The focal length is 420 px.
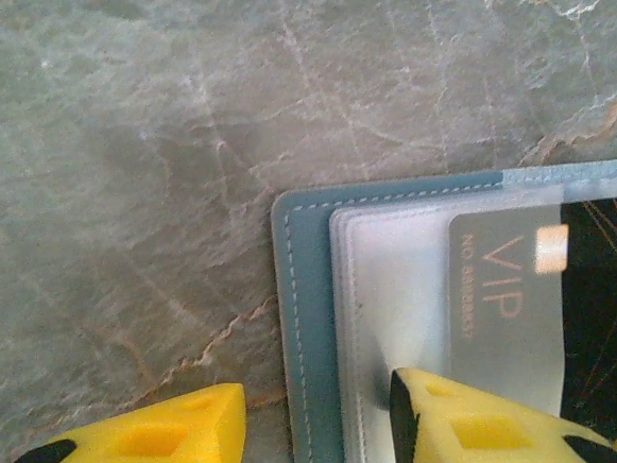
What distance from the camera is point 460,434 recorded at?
69mm

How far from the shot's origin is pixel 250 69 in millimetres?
87

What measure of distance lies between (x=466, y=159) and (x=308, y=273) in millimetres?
49

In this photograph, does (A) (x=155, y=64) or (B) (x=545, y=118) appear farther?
(B) (x=545, y=118)

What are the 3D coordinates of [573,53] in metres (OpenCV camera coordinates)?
(0.069, -0.046, 0.108)

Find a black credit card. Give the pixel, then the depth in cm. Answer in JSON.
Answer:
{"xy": [603, 301], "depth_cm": 10.5}

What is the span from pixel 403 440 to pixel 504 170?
6.8 cm

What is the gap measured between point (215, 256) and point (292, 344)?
2.7cm

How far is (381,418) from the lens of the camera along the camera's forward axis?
0.099m

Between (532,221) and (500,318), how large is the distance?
0.080 ft

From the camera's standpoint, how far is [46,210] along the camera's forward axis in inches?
3.18

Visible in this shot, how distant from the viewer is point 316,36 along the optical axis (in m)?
0.090

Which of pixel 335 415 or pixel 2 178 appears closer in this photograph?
pixel 2 178

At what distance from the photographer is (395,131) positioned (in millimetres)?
98

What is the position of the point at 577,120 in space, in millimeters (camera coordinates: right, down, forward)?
(72, -30, 111)

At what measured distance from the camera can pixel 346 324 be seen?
93 millimetres

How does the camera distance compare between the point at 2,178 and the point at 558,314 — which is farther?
the point at 558,314

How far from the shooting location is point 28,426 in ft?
0.280
